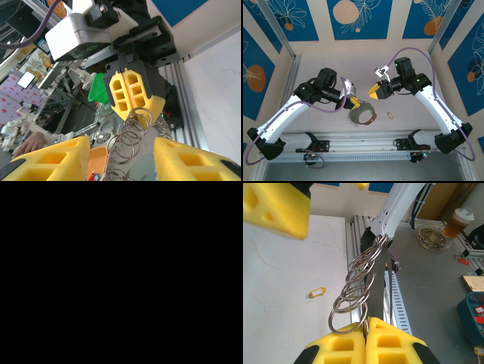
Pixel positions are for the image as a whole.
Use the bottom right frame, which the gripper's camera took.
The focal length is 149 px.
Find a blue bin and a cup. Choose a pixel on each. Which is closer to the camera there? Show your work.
Blue bin: at (473, 315), depth ≈ 41.7 cm
Cup: at (459, 220), depth ≈ 66.2 cm
Comparison: 41.7 < 66.2
Closer to the camera: blue bin
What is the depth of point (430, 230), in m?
0.741
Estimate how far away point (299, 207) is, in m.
0.105
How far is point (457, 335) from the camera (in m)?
0.446
